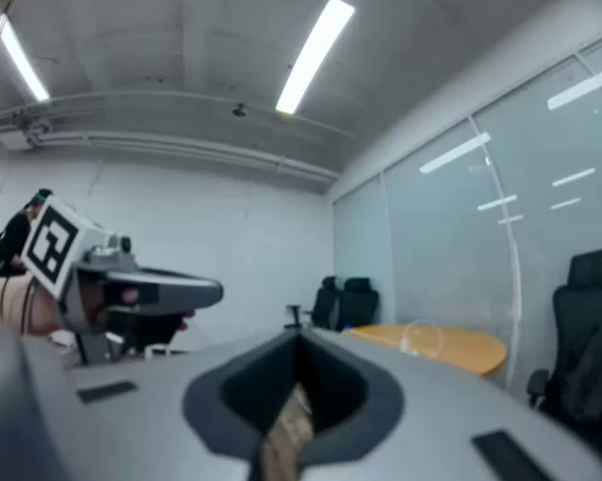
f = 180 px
> Work out how far the spot at pixel (366, 92) is from the camera's viewpoint. Use a full sentence.
Looking through the camera, the spot at pixel (366, 92) is about 2.01 meters away.
> Work out how far the spot at pixel (376, 252) is from the camera's viewpoint. Use a full sentence.
Looking through the camera, the spot at pixel (376, 252) is about 1.96 meters away.
> Work out how far the table @ (440, 346) is from the camera's viewpoint. Use a full sentence.
Looking through the camera, the table @ (440, 346) is about 0.80 meters away.
> Work out how far the spot at pixel (202, 154) is from the camera's viewpoint. Use a full sentence.
Looking through the camera, the spot at pixel (202, 154) is about 2.07 meters away.
> Work out how far the spot at pixel (160, 254) is from the camera's viewpoint. Use a full sentence.
Looking through the camera, the spot at pixel (160, 254) is about 2.06 meters away.
> Work out how far the spot at pixel (226, 81) is from the camera's viewpoint. Use a full sentence.
Looking through the camera, the spot at pixel (226, 81) is about 1.88 meters away.
